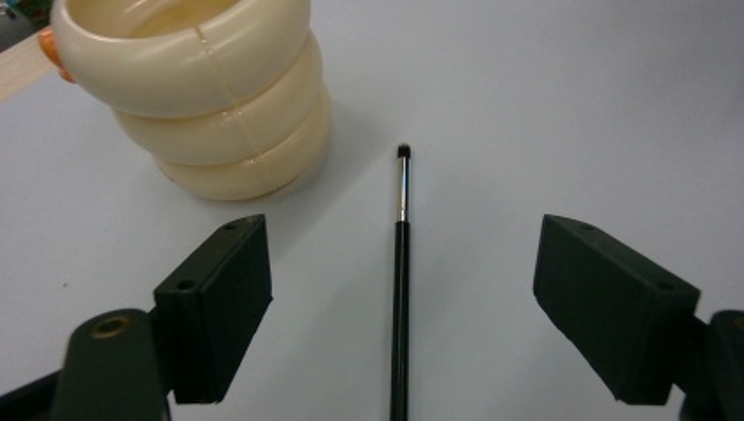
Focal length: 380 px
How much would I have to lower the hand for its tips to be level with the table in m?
0.077
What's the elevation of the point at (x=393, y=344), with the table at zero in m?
0.000
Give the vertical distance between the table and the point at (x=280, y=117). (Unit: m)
0.054
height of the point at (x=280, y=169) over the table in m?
0.023
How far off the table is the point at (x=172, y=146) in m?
0.055
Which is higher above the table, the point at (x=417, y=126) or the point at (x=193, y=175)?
point at (x=193, y=175)
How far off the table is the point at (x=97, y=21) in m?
0.084
